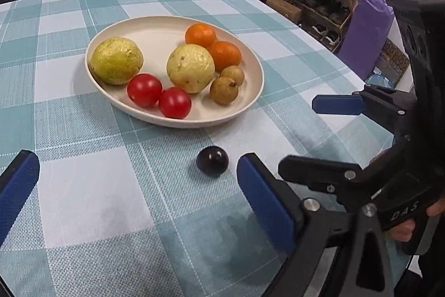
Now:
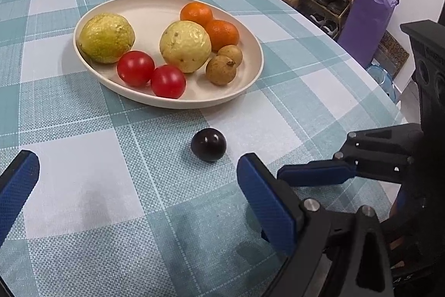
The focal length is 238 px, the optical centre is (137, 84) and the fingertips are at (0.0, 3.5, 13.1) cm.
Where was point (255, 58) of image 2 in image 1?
[256, 77]
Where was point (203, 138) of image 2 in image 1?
[207, 155]
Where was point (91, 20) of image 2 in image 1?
[102, 44]
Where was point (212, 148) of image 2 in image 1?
[216, 164]
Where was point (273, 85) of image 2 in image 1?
[274, 102]
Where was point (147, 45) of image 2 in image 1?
[155, 67]
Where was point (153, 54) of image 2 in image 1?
[160, 77]
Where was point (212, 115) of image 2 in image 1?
[216, 133]
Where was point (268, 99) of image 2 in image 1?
[269, 116]
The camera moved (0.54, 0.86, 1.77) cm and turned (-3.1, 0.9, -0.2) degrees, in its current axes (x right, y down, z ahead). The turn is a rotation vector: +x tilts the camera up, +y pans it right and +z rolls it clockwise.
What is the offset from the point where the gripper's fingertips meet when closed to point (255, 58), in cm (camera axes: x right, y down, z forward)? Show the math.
Same point in image 1: (256, 77)
Lens distortion: too large to triangulate
Estimated depth ≈ 26.4 cm
Right of the camera ≈ 14.5 cm
Down from the camera ≈ -3.1 cm
From the fingertips = (right, down, depth) - fingertips = (14.5, -3.1, 26.4) - (0.0, 3.5, 13.1) = (14.5, -6.6, 13.3) cm
Between the fingers? no
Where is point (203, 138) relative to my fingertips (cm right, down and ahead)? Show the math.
Same point in image 1: (207, 155)
Lens distortion: small
Corrected for the turn = (207, 155) rotated by (3.1, -0.9, 0.2) degrees = (202, 141)
Disparity in y = 141 - 138 = 3 px, too small to triangulate
Estimated depth ≈ 18.6 cm
Right of the camera ≈ 5.4 cm
Down from the camera ≈ 4.4 cm
From the fingertips = (right, down, depth) - fingertips = (5.4, 4.4, 18.6) - (0.0, 3.5, 13.1) = (5.4, 0.9, 5.5) cm
Between the fingers? no
